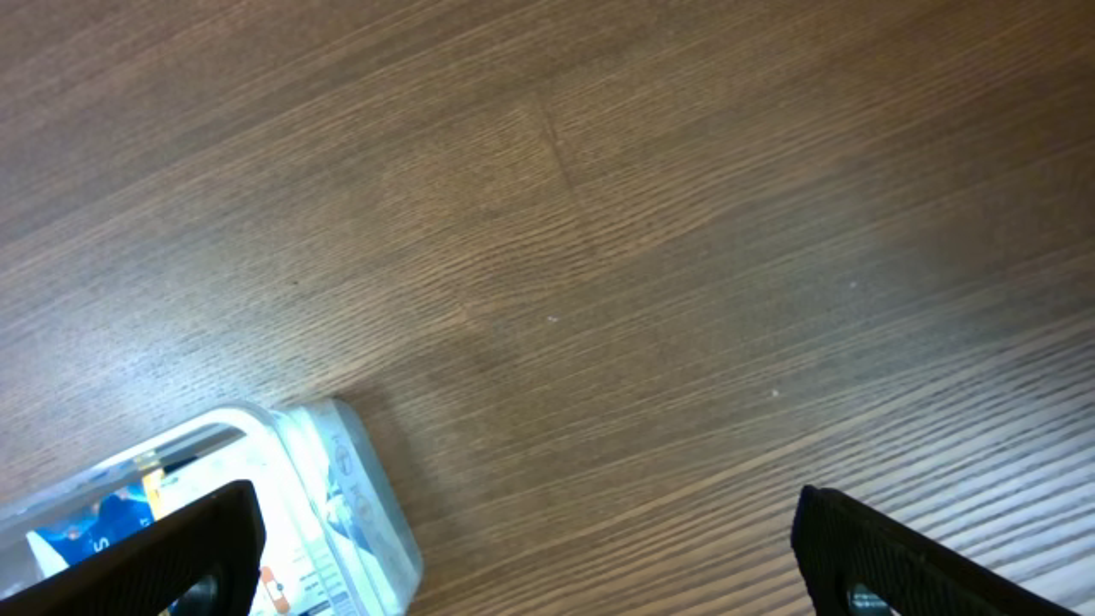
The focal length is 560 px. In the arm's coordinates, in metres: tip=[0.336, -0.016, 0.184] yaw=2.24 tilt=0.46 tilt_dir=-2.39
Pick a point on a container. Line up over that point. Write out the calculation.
Container: pixel (339, 553)
Spot straight below the gripper: (560, 383)
Offset right in the picture ≈ -0.099 m
Offset up in the picture ≈ -0.073 m
Picture right, in the arm's axes = (cos(yaw), sin(yaw)) = (cos(2.24), sin(2.24)) = (-0.620, 0.784)
Picture up, in the arm's axes = (-sin(yaw), cos(yaw)) = (-0.784, -0.620)
Move = offset right * picture right + offset up * picture up = -0.099 * (-0.620, 0.784) + (-0.073) * (-0.784, -0.620) = (0.119, -0.032) m
New position = tip + move = (0.336, -0.016) + (0.119, -0.032) = (0.455, -0.048) m
Distance to move = sqrt(0.119^2 + (-0.032)^2) = 0.123 m
Lined up before moving (within 0.02 m)? 0.123 >= 0.02, so no
